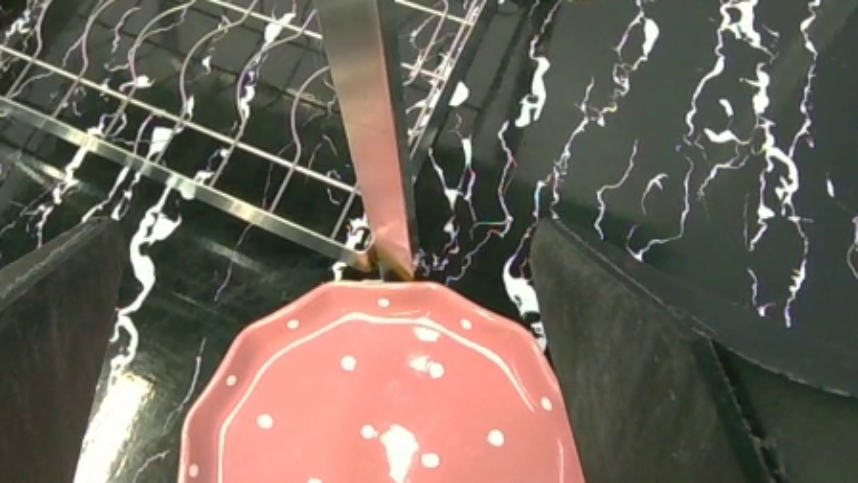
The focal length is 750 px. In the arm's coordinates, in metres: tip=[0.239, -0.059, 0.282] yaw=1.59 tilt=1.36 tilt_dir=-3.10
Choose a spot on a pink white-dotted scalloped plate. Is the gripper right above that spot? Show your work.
Pink white-dotted scalloped plate: pixel (378, 437)
Where the gripper would land: (384, 416)
Offset right in the picture: about -0.003 m
Offset up in the picture: about -0.010 m
Picture right, in the arm's axes = (cos(yaw), sin(yaw)) = (cos(1.59), sin(1.59)) = (-0.019, 1.000)
Picture up, in the arm's axes = (-sin(yaw), cos(yaw)) = (-1.000, -0.019)
Move = offset right * picture right + offset up * picture up = -0.003 * (-0.019, 1.000) + (-0.010) * (-1.000, -0.019) = (0.010, -0.003) m
Target = tip + move = (0.239, -0.059) + (0.010, -0.003) = (0.249, -0.062) m
Length of the move = sqrt(0.010^2 + (-0.003)^2) = 0.010 m
Lined up (within 0.02 m)? 0.010 < 0.02, so yes
